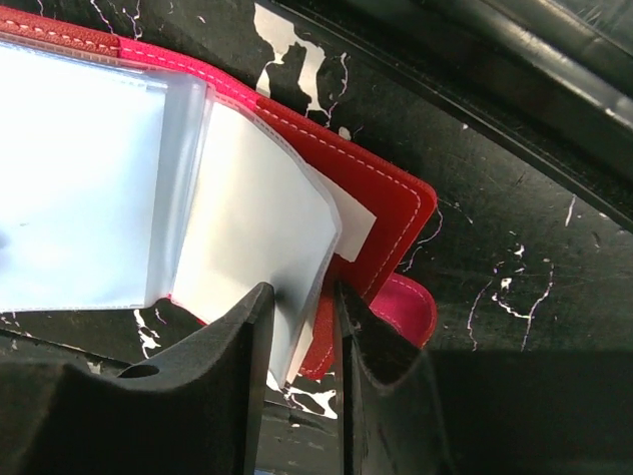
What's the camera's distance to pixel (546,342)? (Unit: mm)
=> 154
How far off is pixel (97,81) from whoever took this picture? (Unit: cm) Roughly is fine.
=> 12
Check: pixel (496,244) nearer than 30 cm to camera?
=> Yes.
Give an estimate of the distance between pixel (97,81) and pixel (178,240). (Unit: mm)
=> 59
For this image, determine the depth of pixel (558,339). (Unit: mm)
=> 152
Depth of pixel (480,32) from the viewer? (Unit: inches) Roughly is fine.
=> 3
